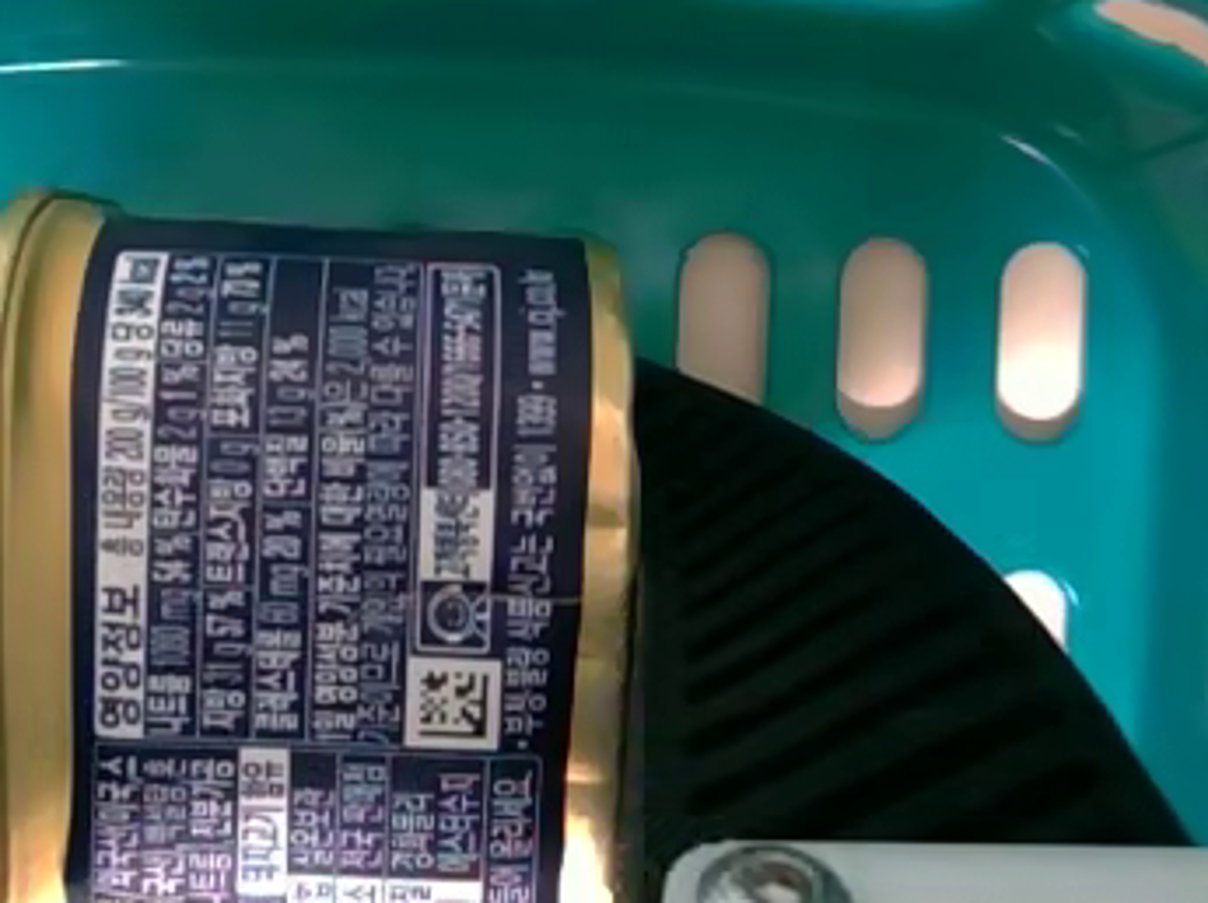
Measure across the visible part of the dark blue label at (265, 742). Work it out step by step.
Real size ≈ 3.7 cm
Endpoints: (79, 741), (566, 745)
Size in pixels = sqrt((566 - 79)^2 + (745 - 741)^2) = 487 px
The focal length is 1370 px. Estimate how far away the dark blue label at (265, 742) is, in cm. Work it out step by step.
Distance = focal length * real size / size in pixels = 1370 * 3.7 / 487 = 10.4 cm
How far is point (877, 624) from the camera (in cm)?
9.7
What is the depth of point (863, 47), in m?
0.141
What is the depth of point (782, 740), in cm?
8.7
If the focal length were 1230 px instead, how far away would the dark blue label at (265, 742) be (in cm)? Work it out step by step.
Distance = focal length * real size / size in pixels = 1230 * 3.7 / 487 = 9.3 cm
